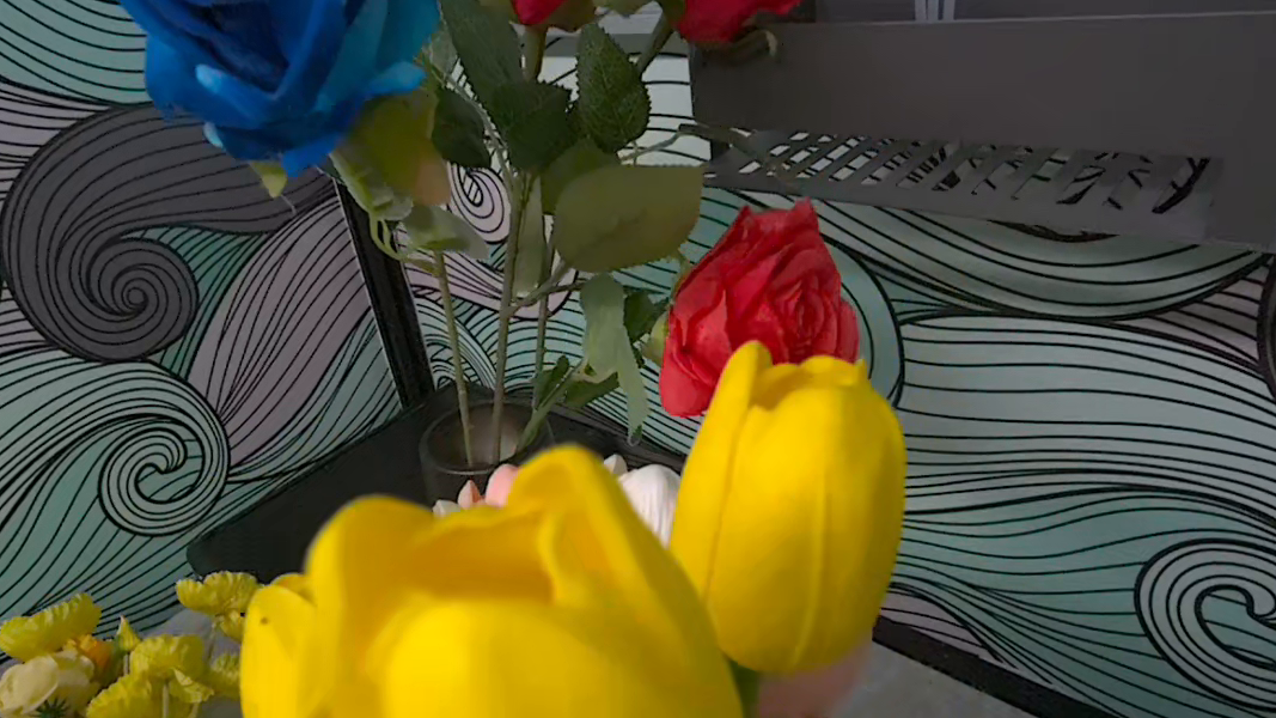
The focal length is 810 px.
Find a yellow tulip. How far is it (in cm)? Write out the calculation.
Pixel: (793, 492)
Opposite edges: (680, 491), (899, 534)
Size in pixels = √((899 - 680)² + (534 - 491)²) = 223 px
Physical size ≈ 3.0 cm
Distance from the camera = focal length · physical size / size in pixels = 810 · 3.0 / 223 = 10.9 cm
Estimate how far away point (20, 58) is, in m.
0.54
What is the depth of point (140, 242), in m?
0.62
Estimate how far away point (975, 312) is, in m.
0.47
